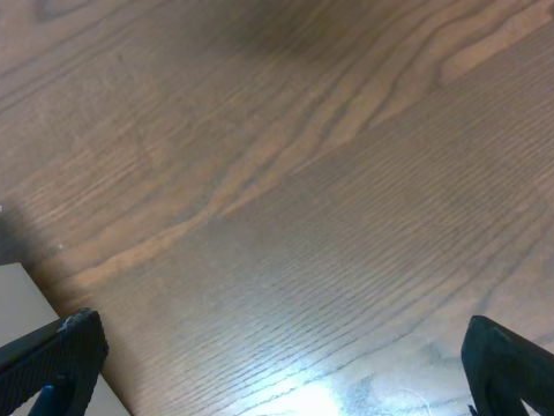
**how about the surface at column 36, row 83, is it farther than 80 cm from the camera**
no

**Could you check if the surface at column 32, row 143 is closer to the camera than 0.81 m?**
yes

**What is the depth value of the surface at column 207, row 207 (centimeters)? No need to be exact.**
The surface at column 207, row 207 sits about 34 cm away.

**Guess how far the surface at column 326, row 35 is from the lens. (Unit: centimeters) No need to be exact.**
About 32 cm.

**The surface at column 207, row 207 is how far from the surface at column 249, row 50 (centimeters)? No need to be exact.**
Close to 14 cm.

